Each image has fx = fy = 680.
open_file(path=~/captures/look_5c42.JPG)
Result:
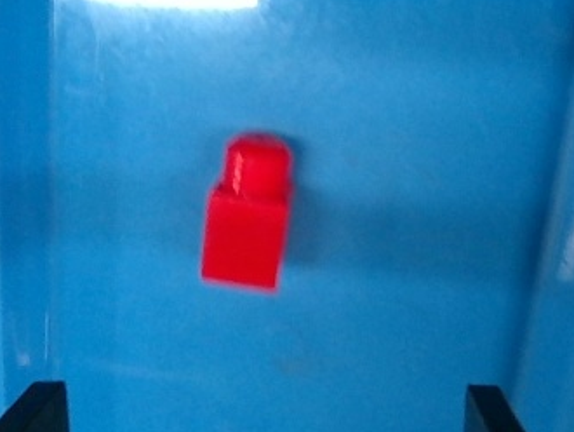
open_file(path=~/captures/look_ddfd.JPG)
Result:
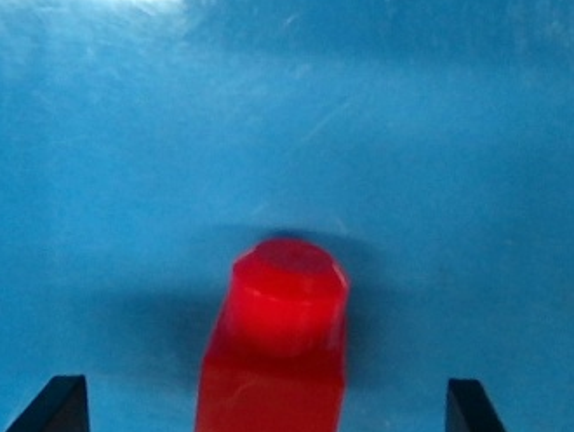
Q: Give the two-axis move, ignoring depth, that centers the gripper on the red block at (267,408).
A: 0.002 metres right, 0.013 metres up
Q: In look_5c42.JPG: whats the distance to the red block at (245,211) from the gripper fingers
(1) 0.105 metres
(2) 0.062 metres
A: 1
